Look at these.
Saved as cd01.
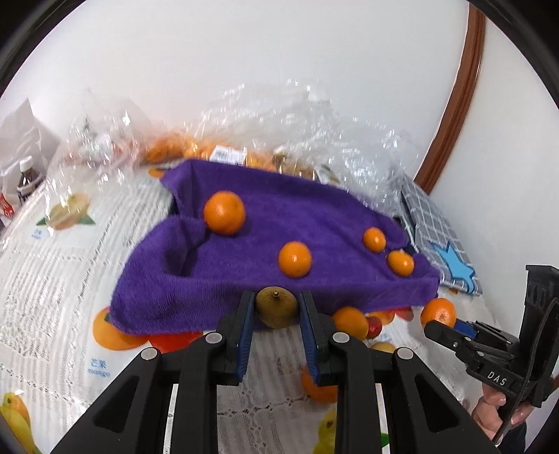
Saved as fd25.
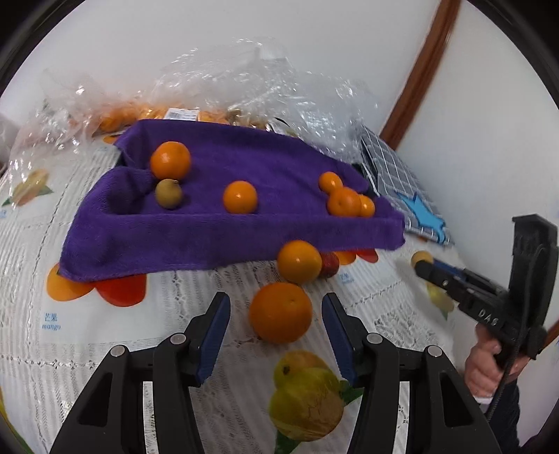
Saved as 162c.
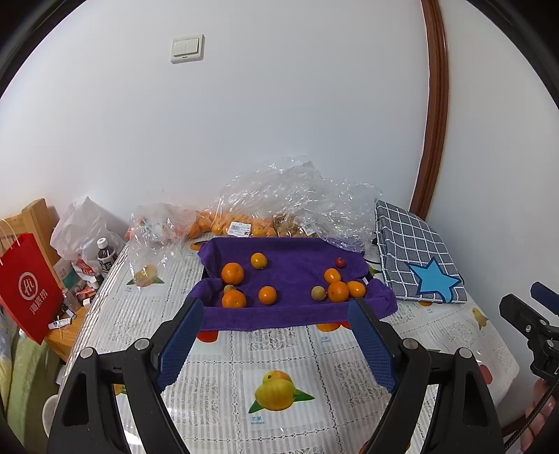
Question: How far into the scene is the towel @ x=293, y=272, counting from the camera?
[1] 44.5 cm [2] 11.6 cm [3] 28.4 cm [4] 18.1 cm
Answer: [1]

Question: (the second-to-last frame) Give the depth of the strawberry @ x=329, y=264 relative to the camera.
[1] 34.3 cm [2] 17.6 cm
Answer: [2]

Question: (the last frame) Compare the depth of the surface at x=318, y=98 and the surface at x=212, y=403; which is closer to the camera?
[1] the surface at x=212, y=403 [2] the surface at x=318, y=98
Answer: [1]

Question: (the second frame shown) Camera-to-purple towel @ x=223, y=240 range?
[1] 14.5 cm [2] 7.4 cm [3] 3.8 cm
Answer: [1]

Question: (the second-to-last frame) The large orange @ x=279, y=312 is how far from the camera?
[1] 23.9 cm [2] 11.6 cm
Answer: [2]

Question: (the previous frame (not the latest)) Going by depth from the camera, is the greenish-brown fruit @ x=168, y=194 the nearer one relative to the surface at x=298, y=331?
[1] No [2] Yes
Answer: [1]

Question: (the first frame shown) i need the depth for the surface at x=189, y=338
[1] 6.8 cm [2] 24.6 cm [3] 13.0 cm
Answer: [3]

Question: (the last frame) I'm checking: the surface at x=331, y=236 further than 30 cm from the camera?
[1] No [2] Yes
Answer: [2]

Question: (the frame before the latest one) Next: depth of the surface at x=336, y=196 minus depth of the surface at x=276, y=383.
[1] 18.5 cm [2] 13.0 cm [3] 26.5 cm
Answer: [2]

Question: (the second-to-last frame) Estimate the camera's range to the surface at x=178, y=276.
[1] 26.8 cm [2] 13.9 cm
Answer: [2]

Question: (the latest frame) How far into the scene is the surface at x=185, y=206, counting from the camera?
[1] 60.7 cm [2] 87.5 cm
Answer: [1]

